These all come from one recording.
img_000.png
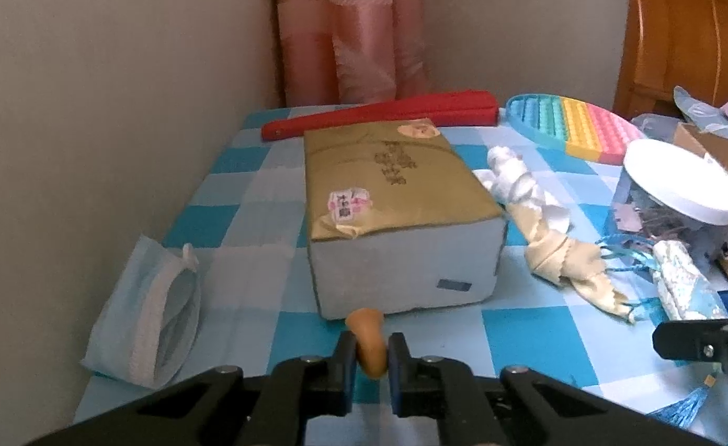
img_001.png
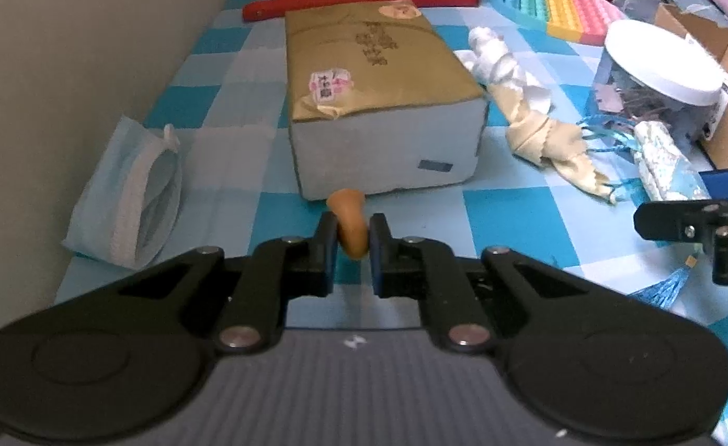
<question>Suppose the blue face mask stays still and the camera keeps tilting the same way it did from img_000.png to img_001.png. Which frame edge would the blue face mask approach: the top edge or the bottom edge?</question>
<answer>the top edge</answer>
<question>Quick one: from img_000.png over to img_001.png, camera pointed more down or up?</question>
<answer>down</answer>
